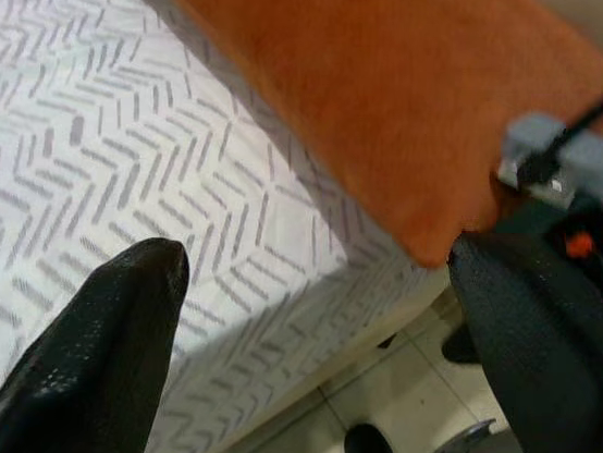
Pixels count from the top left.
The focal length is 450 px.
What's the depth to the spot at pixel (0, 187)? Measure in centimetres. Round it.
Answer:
~30 centimetres
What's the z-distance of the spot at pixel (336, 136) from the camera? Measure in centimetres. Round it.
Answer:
~27 centimetres
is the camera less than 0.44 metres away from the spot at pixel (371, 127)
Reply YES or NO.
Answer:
YES
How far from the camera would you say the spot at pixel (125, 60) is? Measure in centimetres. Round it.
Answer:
~39 centimetres
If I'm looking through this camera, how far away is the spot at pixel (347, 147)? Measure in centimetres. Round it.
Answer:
~27 centimetres
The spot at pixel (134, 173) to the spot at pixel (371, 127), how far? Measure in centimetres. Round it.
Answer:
~18 centimetres
